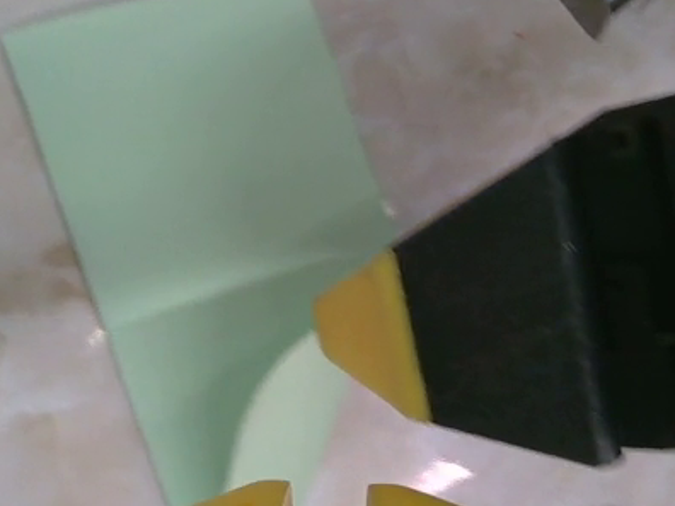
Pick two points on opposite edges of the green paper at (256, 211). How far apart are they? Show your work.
Actual span ≈ 10.0 cm
Endpoints: (86, 272), (368, 172)
Span in the image = √((368 - 86)² + (272 - 172)²) = 299 px
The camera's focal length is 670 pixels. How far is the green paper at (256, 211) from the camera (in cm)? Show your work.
Depth = focal length × actual span / span in the image = 670 × 10.0 / 299 = 22.4 cm
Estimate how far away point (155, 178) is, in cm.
20.5
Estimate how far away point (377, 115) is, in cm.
23.9
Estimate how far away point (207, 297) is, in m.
0.208
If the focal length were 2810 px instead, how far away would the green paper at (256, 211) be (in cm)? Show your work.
Depth = focal length × actual span / span in the image = 2810 × 10.0 / 299 = 94.0 cm
